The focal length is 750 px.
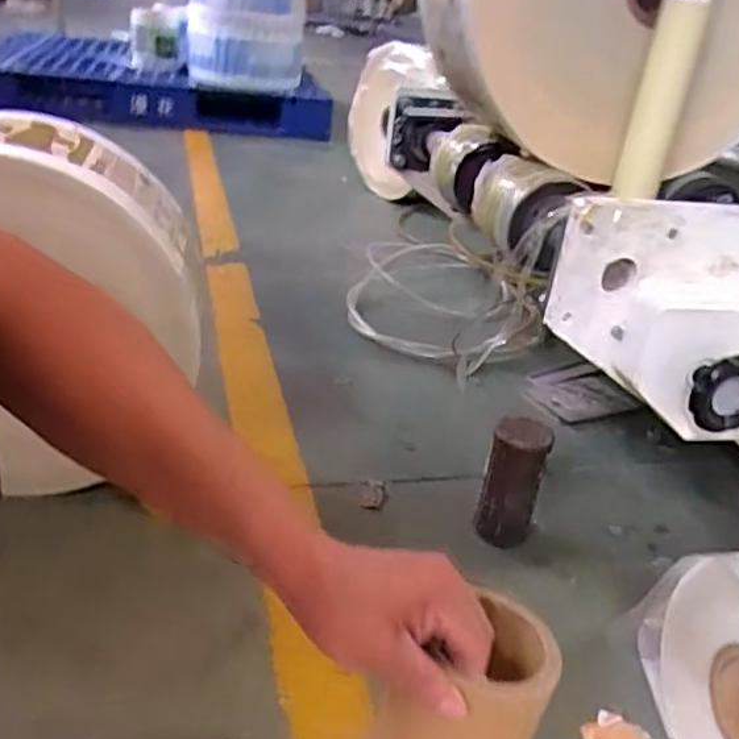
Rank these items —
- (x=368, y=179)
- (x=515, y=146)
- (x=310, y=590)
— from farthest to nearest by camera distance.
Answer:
(x=368, y=179)
(x=515, y=146)
(x=310, y=590)

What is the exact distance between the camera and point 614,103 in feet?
3.06

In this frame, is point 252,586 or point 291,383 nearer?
point 252,586

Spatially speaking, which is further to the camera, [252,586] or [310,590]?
[252,586]

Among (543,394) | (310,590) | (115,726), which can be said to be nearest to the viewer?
(310,590)

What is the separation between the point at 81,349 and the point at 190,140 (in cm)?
192.1

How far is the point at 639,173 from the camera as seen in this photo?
3.186ft

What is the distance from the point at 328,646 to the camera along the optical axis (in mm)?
412

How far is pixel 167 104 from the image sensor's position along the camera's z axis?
2279 millimetres

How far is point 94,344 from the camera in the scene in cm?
40.4

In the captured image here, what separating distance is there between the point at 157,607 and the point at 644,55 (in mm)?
776

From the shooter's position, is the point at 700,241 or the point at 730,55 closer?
the point at 700,241

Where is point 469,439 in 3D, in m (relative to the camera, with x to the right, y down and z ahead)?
(0.157, 0.110, 1.175)

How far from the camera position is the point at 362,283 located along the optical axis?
149.8 cm

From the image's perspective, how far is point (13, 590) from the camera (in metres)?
0.78

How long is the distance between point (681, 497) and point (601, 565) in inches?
7.87

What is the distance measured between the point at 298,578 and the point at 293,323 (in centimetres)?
98.4

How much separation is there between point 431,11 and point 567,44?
0.737 ft

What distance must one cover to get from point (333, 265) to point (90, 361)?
1.23 meters

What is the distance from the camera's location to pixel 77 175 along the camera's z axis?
0.73 meters

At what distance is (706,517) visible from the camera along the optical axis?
38.34 inches

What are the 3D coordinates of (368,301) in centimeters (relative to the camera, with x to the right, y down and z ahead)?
(-0.3, -13.6, 149.9)

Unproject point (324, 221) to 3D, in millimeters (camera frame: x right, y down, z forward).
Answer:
(-108, -356, 1830)
